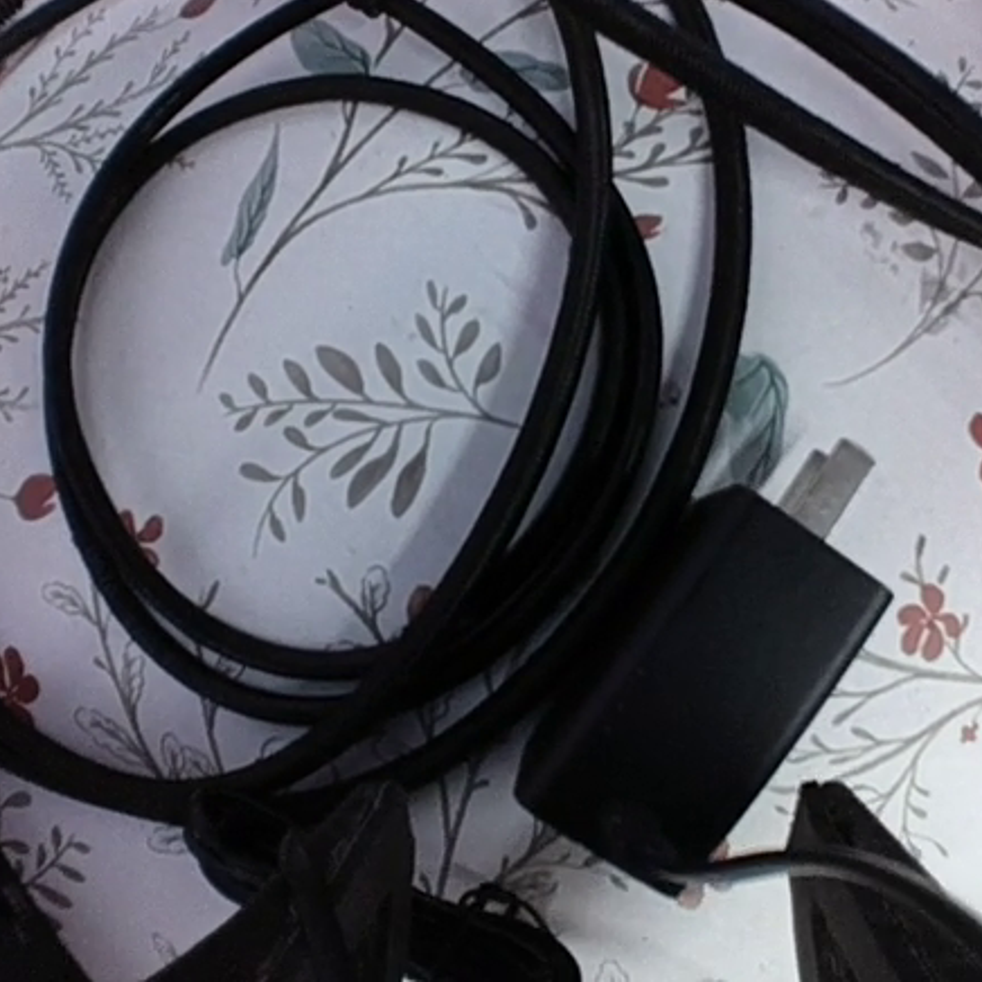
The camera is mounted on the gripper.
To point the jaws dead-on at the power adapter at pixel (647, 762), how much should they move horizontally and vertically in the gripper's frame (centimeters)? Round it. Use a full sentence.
Getting the TCP in line with the power adapter at pixel (647, 762) takes 1 centimeter right and 1 centimeter up.

